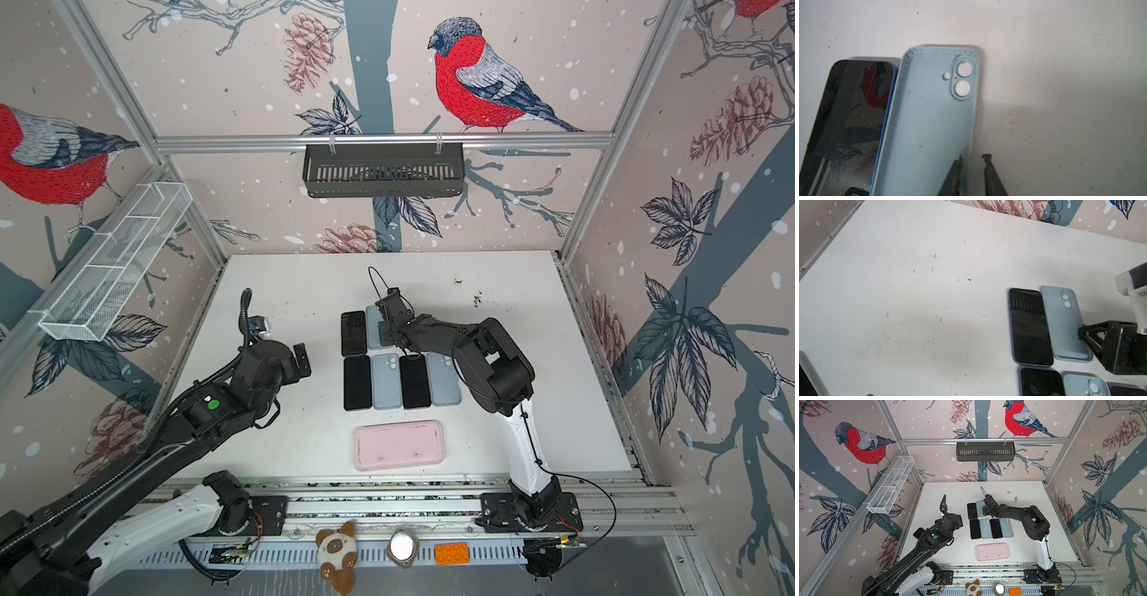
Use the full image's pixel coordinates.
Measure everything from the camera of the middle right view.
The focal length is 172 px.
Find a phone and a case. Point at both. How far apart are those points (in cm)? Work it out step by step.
Phone: at (1029, 327), depth ≈ 32.6 cm
Case: at (1063, 325), depth ≈ 34.5 cm
Difference in the image plane ≈ 7.6 cm
Depth difference = 34.5 − 32.6 = 1.9 cm
Total distance = √(difference in the image plane² + depth difference²) = √(7.6² + 1.9²) = 7.8 cm
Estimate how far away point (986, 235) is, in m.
0.454
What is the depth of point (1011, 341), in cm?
31.7
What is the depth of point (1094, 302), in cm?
38.1
